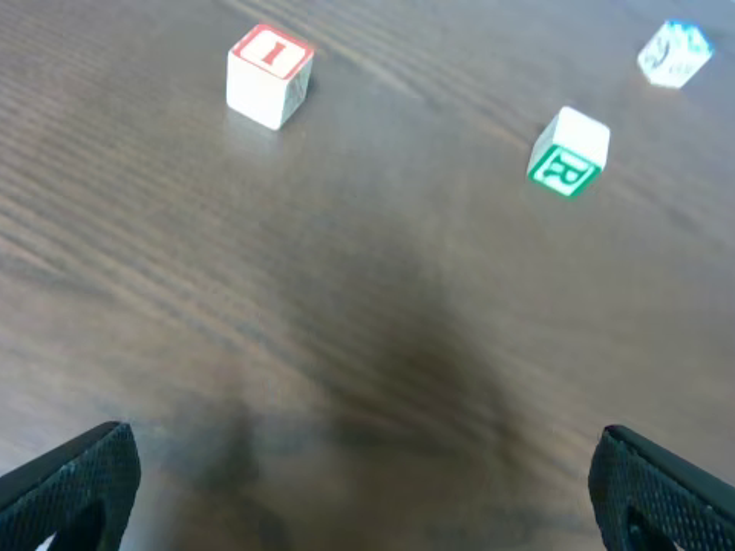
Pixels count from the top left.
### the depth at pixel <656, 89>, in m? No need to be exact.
0.36 m

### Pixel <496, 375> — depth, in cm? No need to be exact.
21 cm

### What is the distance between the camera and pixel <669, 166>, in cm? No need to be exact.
32 cm

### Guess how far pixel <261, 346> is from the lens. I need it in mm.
192 mm

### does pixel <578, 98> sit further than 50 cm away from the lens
No

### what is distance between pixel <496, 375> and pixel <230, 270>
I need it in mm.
121 mm

